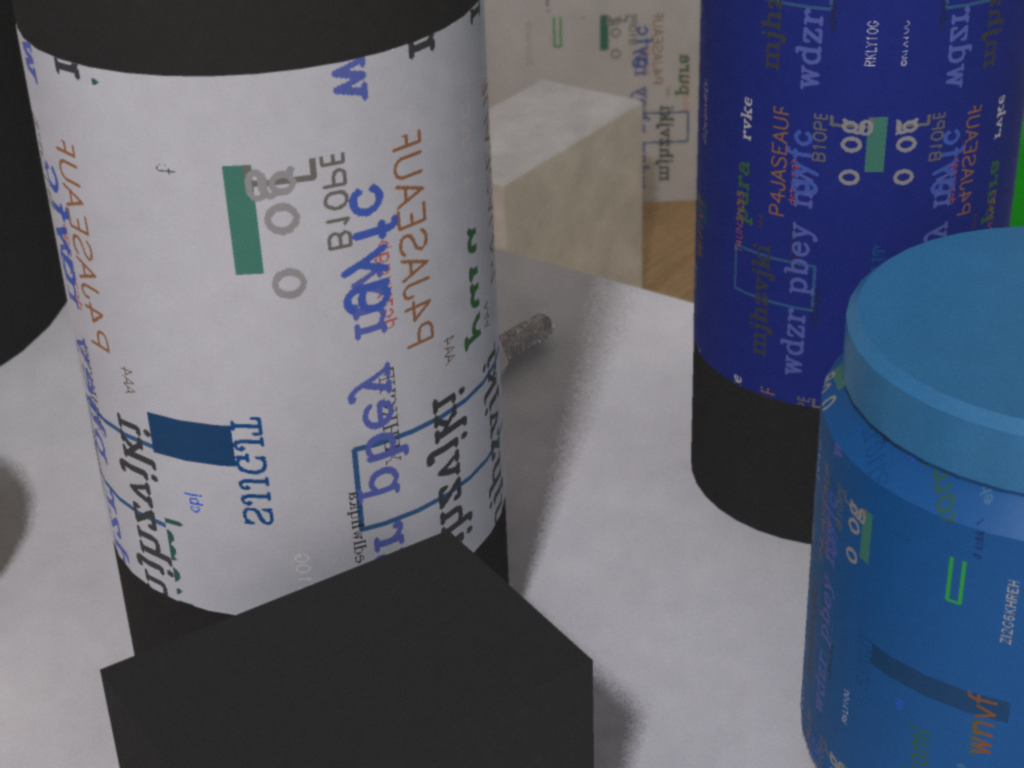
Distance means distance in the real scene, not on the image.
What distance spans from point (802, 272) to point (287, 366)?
13.4 centimetres

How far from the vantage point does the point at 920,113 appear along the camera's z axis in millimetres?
369

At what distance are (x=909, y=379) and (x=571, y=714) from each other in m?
0.08

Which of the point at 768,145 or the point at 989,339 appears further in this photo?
the point at 768,145

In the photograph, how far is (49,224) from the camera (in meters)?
0.54

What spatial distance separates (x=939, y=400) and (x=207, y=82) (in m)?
0.14

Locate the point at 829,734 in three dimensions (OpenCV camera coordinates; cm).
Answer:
(6.4, 7.0, 34.1)

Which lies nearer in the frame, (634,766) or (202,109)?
(202,109)

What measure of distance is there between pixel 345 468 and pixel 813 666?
103 millimetres

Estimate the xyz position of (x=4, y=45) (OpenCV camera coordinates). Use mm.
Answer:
(-148, -99, 497)

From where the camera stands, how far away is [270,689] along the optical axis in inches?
11.47

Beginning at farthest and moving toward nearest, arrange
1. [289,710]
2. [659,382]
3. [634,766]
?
1. [659,382]
2. [634,766]
3. [289,710]

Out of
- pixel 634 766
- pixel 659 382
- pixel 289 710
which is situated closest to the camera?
pixel 289 710

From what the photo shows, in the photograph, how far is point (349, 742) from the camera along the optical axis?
279 mm

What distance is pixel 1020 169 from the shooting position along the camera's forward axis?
62.68 inches

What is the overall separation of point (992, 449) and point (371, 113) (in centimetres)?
12.1

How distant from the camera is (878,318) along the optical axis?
312 mm

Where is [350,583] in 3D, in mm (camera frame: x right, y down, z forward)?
(-30, 37, 317)

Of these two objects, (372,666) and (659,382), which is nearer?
(372,666)

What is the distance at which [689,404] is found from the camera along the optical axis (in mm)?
488

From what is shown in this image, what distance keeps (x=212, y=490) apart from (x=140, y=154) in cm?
7.0

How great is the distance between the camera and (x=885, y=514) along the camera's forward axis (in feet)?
0.99

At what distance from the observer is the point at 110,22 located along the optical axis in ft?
0.94
